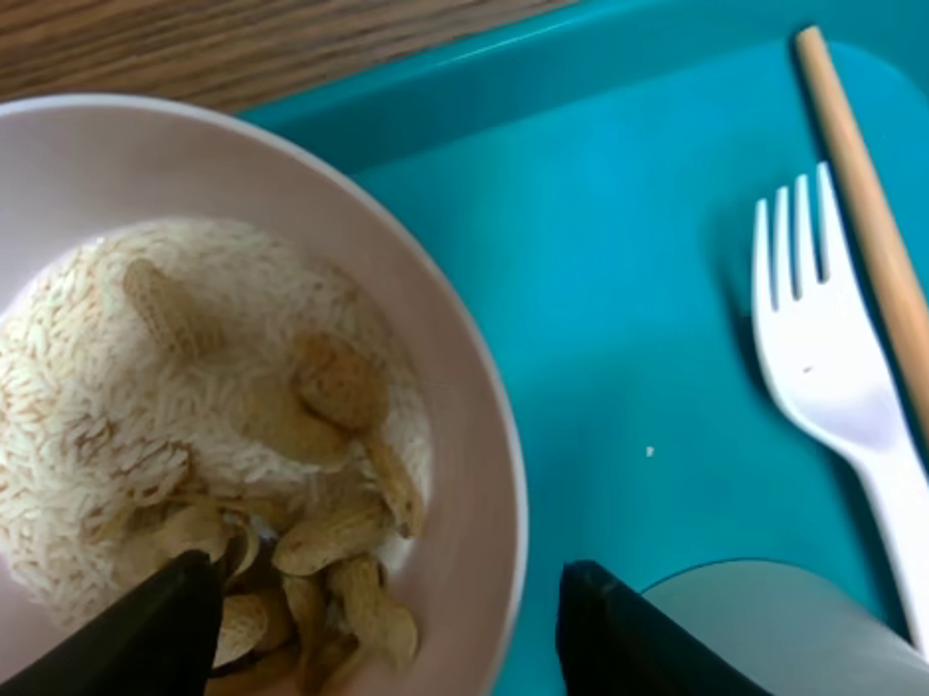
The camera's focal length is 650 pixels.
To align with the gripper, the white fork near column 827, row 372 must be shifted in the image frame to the left.
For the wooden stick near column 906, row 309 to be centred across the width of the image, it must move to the left.
